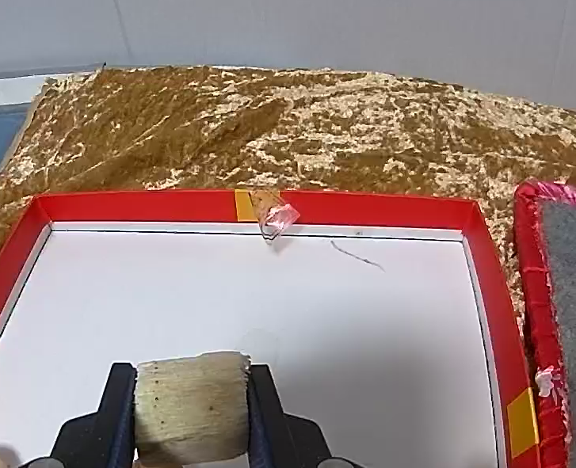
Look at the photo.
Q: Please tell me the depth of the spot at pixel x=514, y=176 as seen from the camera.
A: approx. 31.7 centimeters
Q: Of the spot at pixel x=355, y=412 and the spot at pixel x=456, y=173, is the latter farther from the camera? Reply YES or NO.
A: YES
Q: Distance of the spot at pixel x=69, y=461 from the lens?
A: approx. 8.0 centimeters
